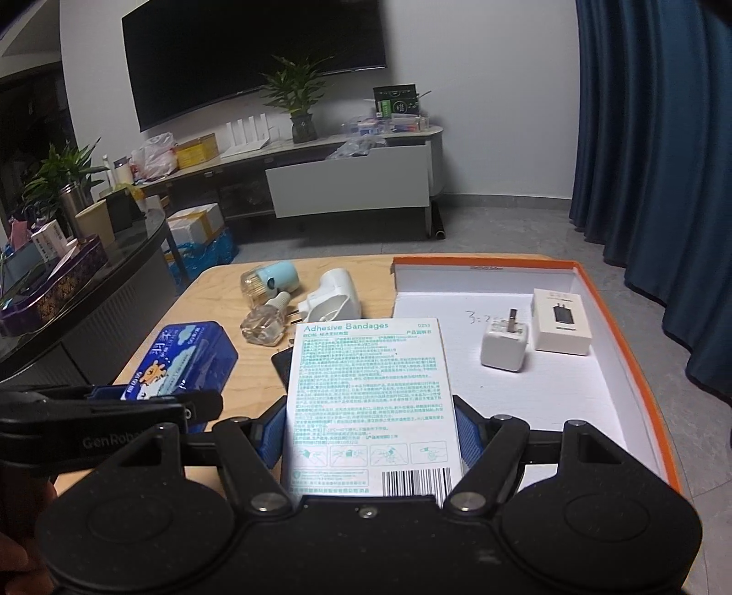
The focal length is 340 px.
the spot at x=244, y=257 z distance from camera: 1451 millimeters.
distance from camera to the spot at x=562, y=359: 300 millimeters.
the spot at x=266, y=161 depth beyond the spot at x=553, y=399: 971 millimeters.
